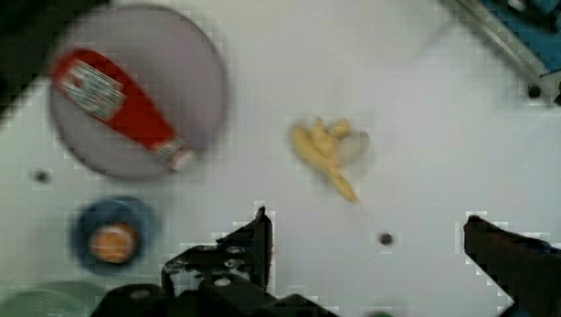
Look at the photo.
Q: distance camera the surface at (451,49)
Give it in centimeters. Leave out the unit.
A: 59
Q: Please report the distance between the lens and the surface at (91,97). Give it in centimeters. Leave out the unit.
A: 48
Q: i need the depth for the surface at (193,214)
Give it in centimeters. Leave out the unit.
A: 58
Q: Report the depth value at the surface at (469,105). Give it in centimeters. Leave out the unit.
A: 59
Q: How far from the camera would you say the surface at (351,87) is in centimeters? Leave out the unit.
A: 59
